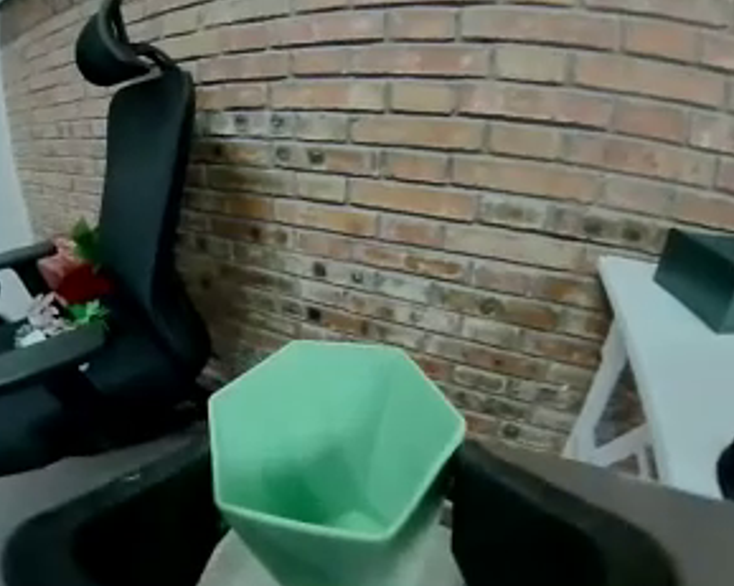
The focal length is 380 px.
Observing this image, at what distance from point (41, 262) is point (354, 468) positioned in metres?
1.29

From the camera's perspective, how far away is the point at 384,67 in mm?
587

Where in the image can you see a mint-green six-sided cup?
(336, 460)

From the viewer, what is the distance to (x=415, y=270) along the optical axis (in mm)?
734

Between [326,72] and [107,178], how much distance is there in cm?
64.2

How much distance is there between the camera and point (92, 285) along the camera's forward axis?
986mm

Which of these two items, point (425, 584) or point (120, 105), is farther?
point (120, 105)

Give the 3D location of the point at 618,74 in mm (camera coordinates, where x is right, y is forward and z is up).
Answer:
(378, 466, 312)

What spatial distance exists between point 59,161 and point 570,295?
5.087 feet

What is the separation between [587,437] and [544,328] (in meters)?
0.21

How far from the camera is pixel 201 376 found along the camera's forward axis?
1.19 m

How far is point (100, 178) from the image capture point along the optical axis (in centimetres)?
99.5

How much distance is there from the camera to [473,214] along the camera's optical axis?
64.5 centimetres

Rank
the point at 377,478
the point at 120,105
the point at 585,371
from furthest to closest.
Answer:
the point at 120,105
the point at 585,371
the point at 377,478

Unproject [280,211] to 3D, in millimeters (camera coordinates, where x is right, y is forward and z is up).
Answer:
(-183, 792, 172)

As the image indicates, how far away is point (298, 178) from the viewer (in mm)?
742

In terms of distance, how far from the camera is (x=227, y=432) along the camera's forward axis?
10.0 centimetres

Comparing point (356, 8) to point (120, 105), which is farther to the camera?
point (120, 105)
